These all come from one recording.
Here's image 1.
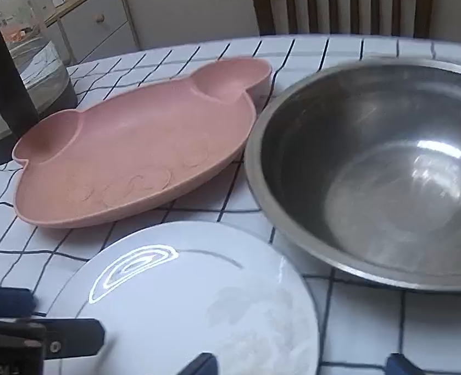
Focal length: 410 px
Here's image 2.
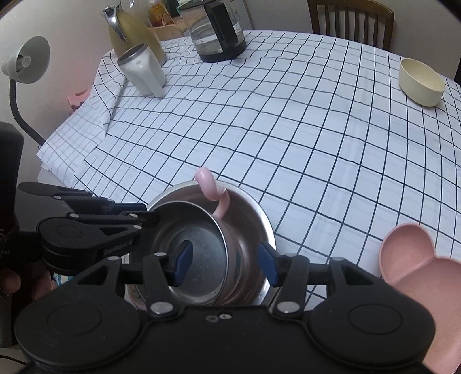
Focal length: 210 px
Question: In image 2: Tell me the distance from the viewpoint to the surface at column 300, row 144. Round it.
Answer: 12 in

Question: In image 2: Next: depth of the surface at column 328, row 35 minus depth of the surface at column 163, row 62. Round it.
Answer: 9 in

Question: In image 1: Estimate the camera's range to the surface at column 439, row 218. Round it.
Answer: 9 in

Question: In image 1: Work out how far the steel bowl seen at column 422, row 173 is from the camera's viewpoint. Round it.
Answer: 10 in

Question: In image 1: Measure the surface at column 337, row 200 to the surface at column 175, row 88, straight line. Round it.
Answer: 7 in

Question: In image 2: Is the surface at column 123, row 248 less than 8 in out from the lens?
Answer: yes

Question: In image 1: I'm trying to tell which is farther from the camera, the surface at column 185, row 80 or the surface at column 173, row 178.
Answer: the surface at column 185, row 80

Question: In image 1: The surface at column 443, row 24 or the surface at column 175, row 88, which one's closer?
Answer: the surface at column 175, row 88

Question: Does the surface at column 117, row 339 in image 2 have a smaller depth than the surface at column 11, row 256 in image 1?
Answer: yes

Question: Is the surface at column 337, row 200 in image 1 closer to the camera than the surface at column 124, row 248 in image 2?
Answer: no

